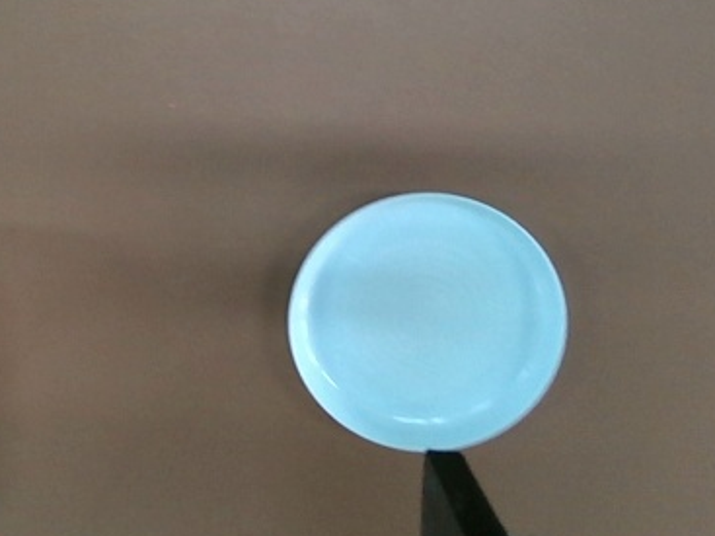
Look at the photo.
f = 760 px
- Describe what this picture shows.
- A round, light blue plate sits on a plain brown surface, with a dark gripper finger reaching up to its lower edge.
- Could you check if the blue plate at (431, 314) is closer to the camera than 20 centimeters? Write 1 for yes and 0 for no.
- 0
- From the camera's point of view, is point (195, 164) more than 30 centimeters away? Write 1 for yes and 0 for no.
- 1
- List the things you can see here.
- A light blue plate, a brown surface and a black gripper finger.
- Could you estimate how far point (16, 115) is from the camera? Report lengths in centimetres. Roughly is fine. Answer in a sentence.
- It's roughly 49 centimeters from the lens.
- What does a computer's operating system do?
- It manages the computer's hardware and lets other programs run on it.
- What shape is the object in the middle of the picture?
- It is round.
